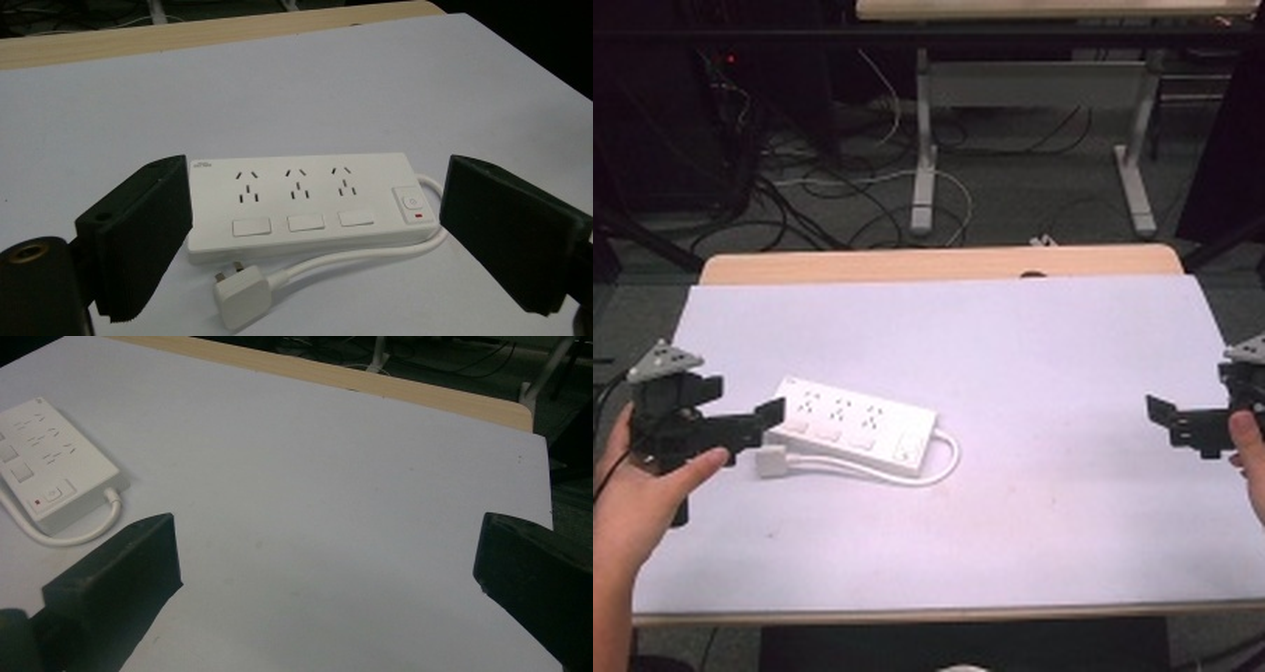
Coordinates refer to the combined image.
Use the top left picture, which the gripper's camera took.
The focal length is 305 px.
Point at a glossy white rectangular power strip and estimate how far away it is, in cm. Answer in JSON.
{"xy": [301, 203], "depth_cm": 25.9}
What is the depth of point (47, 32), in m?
1.255
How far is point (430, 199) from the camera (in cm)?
31.3
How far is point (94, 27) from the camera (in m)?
1.385
